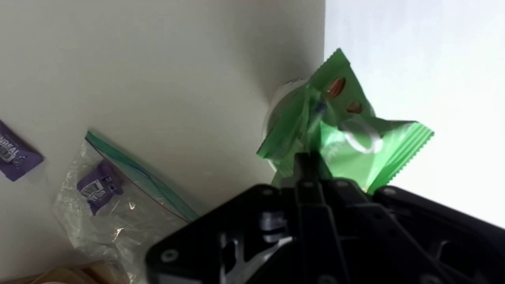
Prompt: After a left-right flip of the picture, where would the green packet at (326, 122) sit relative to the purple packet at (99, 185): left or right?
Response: Left.

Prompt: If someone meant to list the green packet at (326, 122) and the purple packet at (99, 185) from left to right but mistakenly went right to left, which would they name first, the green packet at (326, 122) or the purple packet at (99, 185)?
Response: The green packet.

